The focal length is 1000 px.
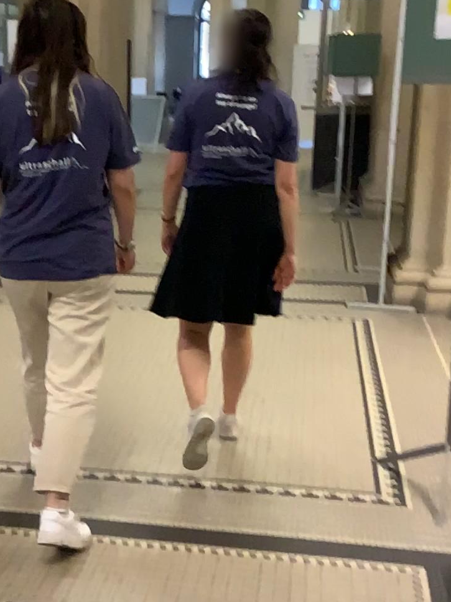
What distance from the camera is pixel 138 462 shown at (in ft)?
12.3

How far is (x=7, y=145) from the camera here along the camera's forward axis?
2.99 metres

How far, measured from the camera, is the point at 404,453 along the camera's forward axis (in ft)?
12.6

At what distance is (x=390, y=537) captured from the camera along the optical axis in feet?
10.6

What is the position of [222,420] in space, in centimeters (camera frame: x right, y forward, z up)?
(-1, 406, -48)

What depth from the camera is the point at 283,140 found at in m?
3.61

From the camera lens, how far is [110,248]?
3.06 m

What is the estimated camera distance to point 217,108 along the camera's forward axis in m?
3.61

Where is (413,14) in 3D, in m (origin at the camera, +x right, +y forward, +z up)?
(0.63, 3.41, 0.97)

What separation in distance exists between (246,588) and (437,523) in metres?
0.78

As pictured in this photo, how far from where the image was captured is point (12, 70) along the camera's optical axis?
2.97 meters

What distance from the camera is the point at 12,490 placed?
3.46 m

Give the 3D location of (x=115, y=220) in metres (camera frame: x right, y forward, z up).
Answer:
(-0.34, 3.09, 0.25)
